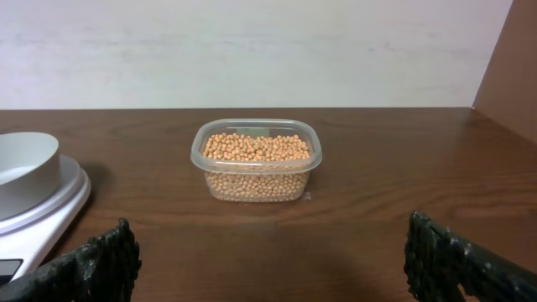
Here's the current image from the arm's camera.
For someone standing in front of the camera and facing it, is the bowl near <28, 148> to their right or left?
right
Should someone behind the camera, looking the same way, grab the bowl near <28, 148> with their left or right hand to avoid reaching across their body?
left
